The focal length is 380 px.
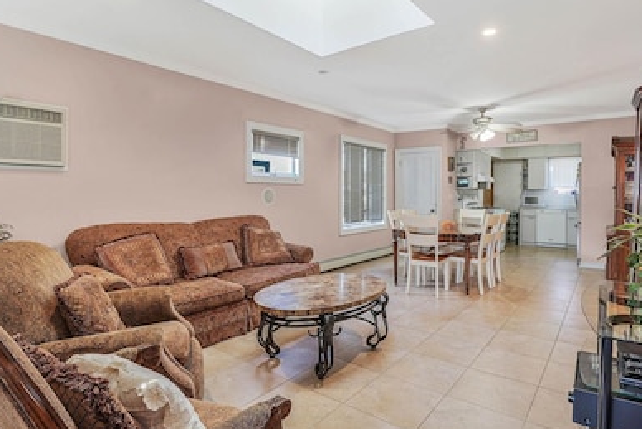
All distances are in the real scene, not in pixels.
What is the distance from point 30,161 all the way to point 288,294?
89.5 inches

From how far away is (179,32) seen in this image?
3187mm

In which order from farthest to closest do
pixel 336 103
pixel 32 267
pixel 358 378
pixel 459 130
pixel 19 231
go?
pixel 459 130 → pixel 336 103 → pixel 19 231 → pixel 358 378 → pixel 32 267

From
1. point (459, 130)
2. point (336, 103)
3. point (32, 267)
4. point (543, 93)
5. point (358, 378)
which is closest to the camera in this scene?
point (32, 267)

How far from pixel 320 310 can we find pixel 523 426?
130cm

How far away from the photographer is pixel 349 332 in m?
3.46

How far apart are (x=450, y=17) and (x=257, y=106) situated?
2.70 m

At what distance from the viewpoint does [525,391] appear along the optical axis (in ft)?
7.74

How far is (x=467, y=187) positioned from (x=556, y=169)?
101 inches

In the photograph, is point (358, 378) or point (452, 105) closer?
point (358, 378)

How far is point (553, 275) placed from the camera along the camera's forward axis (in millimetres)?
5424

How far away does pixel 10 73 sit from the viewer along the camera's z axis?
302 centimetres

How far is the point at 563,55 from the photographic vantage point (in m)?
3.35

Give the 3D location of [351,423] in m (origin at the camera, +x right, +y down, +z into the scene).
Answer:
(0.19, 1.13, 2.14)

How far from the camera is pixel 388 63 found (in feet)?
12.4

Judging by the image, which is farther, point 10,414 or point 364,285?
point 364,285

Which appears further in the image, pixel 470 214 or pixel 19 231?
pixel 470 214

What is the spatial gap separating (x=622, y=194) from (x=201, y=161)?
5499mm

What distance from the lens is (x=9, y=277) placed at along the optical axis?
5.59ft

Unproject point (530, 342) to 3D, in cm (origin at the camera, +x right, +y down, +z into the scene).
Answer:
(176, 104, 308)

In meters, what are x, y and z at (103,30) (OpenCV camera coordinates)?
(-1.79, -1.54, 3.21)

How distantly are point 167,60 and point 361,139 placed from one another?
351cm

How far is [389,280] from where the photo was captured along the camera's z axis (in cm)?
525
